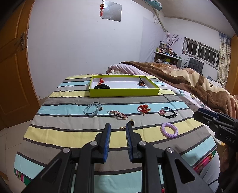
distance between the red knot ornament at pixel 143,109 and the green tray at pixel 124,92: 9.9 centimeters
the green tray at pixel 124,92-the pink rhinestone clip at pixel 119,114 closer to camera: The pink rhinestone clip
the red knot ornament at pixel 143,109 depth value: 27.2 centimeters
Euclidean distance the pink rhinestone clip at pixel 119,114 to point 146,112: 8.5 centimeters
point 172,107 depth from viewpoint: 30.4 centimeters
